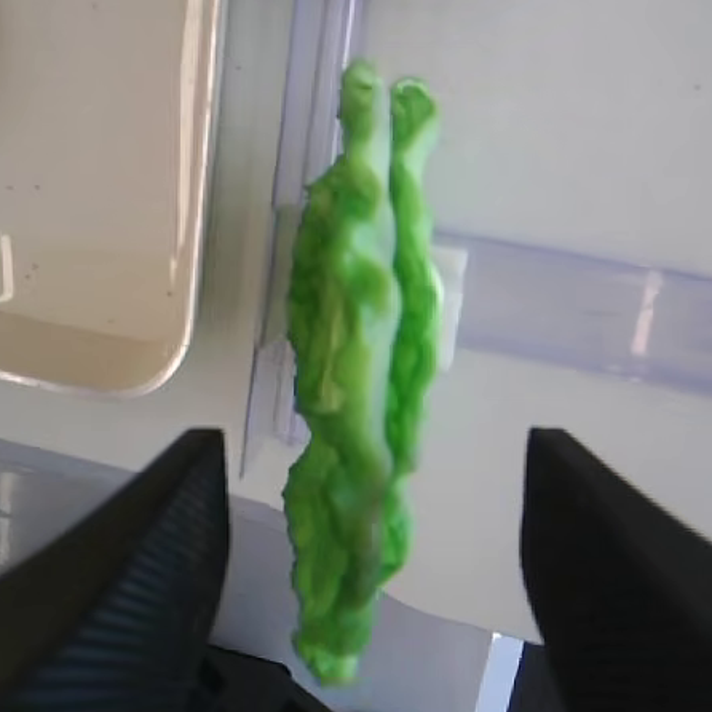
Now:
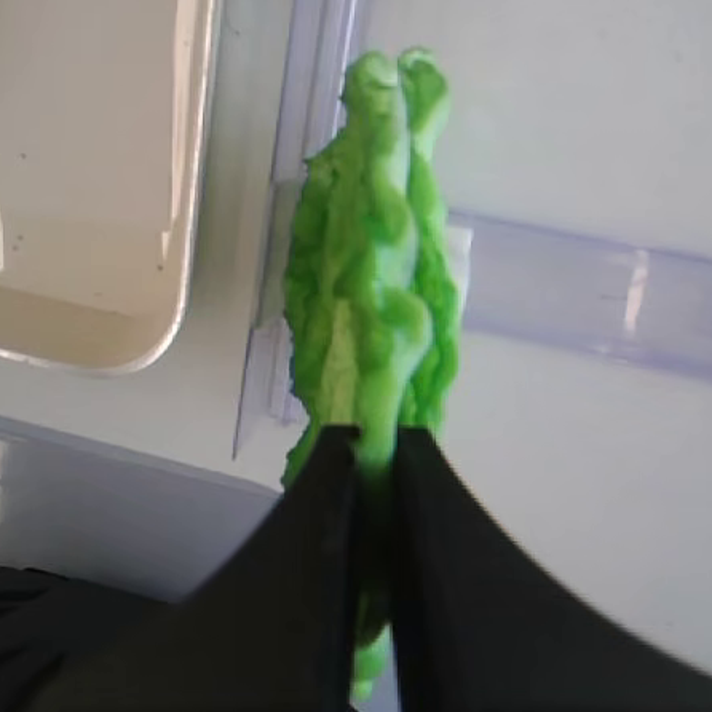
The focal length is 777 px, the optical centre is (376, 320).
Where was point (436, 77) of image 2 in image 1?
[426, 101]
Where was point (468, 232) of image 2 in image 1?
[463, 252]
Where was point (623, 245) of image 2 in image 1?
[613, 262]
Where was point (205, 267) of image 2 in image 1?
[210, 292]
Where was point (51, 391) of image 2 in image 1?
[63, 416]
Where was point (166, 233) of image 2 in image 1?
[174, 261]
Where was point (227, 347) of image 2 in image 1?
[233, 369]
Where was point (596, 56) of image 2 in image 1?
[581, 83]
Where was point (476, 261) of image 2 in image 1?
[472, 280]
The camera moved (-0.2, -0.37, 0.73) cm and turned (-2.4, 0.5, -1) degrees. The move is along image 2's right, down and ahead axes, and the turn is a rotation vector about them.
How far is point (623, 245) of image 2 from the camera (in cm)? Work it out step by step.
Same point in image 1: (613, 262)
Lens distortion: small
Without the rotation = (613, 262) rotated by (2.4, -0.5, 1) degrees = (608, 233)
Shift in x = 608 - 623 = -15 px
Pixels from centre = 608 - 376 = 232 px
Depth = (focal length * move right - pixels from centre * move ahead) / shift = (777 * (-0.2) - 232 * 0.73) / (-15) = (-155.4 - 169.36) / (-15) = -324.76 / (-15) = 21.7 cm
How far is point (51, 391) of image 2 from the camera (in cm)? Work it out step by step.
Same point in image 1: (63, 416)
Lens distortion: small
Without the rotation = (63, 416) rotated by (2.4, -0.5, 1) degrees = (55, 378)
Shift in y = 378 - 391 = -13 px
Pixels from centre = 378 - 320 = 58 px
Depth = (focal length * move down - pixels from centre * move ahead) / shift = (777 * (-0.37) - 58 * 0.73) / (-13) = (-287.49 - 42.34) / (-13) = -329.83 / (-13) = 25.4 cm
